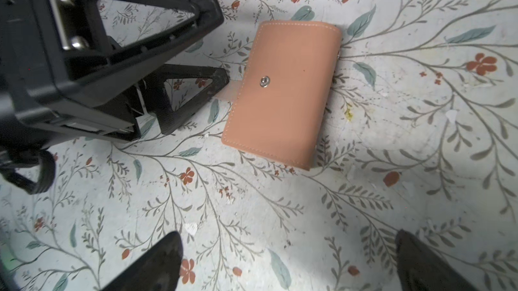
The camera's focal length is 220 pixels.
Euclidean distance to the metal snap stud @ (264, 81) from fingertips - 11.0 cm
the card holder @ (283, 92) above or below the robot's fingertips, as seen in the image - above
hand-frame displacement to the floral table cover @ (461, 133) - right: 11.2 cm; up: 1.8 cm; forward: 5.8 cm
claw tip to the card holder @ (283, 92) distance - 9.7 cm
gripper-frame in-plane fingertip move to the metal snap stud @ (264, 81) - left: 1.8 cm; up: 3.7 cm
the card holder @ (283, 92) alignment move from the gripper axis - left: 0.3 cm; up: 3.2 cm
